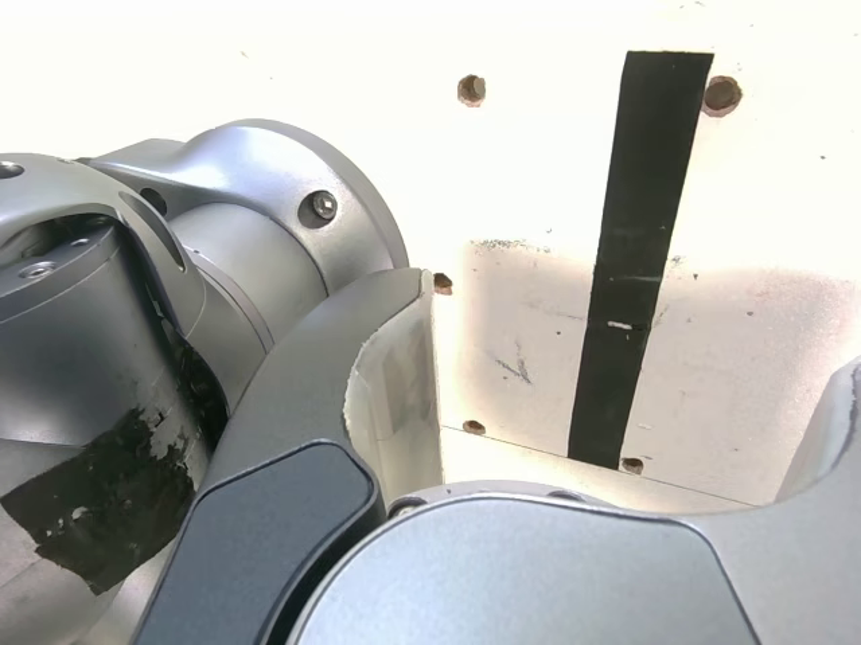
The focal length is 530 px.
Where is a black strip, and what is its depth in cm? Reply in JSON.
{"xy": [662, 81], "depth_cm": 13.1}
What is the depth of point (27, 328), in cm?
9.7
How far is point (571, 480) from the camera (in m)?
0.22
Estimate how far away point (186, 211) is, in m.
0.18
